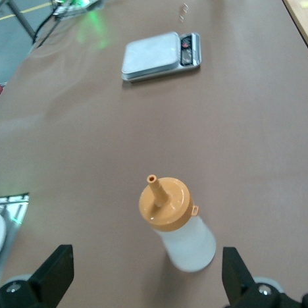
Lateral offset direction of the bottle at column 176, row 227 relative to the TCP: left or right?
Answer:
right
fingertips to the bottle at column 176, row 227, forward component along the gripper's axis only (m)?
Answer:
0.083 m
